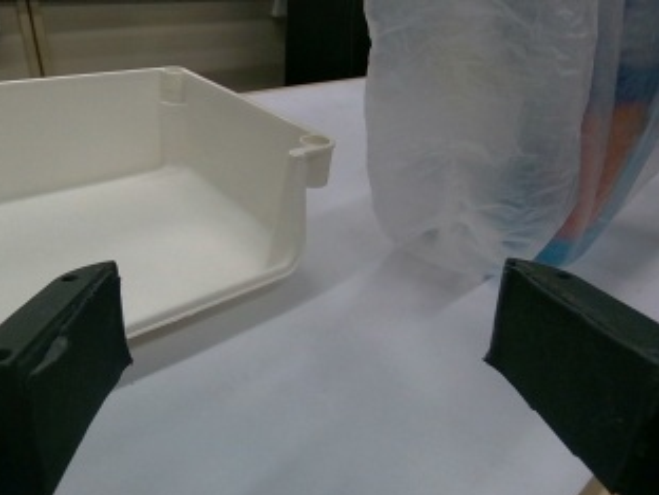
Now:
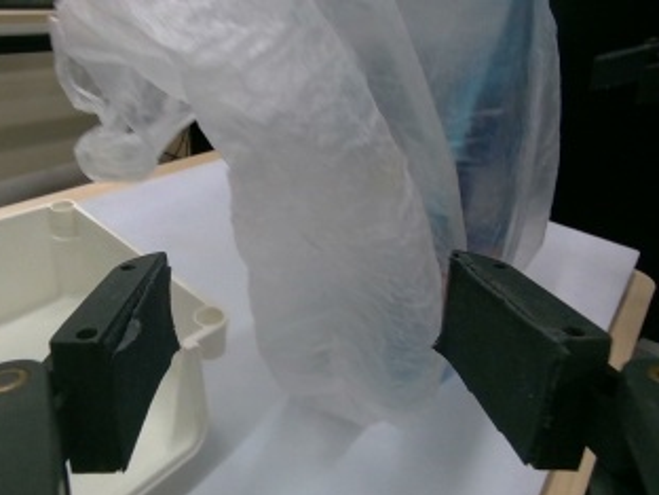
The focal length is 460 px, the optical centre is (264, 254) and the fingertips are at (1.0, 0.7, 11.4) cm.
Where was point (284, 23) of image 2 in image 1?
out of view
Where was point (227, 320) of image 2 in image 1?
[333, 145]
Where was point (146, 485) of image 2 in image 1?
[235, 290]
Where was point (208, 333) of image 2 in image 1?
[314, 149]
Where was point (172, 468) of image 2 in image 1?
[264, 281]
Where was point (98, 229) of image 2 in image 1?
[209, 92]
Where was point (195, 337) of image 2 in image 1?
[301, 149]
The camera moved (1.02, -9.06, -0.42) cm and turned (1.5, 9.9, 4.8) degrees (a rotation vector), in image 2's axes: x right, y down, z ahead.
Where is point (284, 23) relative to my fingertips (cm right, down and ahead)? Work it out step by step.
Same point in image 1: out of view, so can't triangulate
Estimated depth ≈ 13.3 cm
Right of the camera = (x − centre x) × depth / focal length = (284 − 264) × 13.3 / 460 = 0.6 cm
Down from the camera = (y − centre y) × depth / focal length = (23 − 254) × 13.3 / 460 = -6.7 cm
From the fingertips = (right, down, depth) − fingertips = (0.6, -6.7, 13.3) − (1.0, 0.7, 11.4) = (-0.4, -7.4, 1.9) cm
Between the fingers? no
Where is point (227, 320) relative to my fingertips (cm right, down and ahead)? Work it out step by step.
Same point in image 1: (333, 145)
Lens distortion: small
Corrected for the turn = (333, 145) rotated by (-1.5, -9.9, -4.8) degrees = (244, 157)
Disparity in y = 157 − 320 = -163 px
Pixels from centre = 157 − 254 = -97 px
Depth = (focal length × move down − pixels from centre × move ahead) / disparity = (460 × (-9.06) − (-97) × (-0.42)) / (-163) = (-4167.6 − 40.74) / (-163) = -4208.34 / (-163) = 25.8 cm
Right of the camera = (x − centre x) × depth / focal length = (227 − 264) × 25.8 / 460 = -2.1 cm
Down from the camera = (y − centre y) × depth / focal length = (320 − 254) × 25.8 / 460 = 3.7 cm
From the fingertips = (right, down, depth) − fingertips = (-2.1, 3.7, 25.8) − (1.0, 0.7, 11.4) = (-3.1, 3.0, 14.4) cm
Between the fingers? no
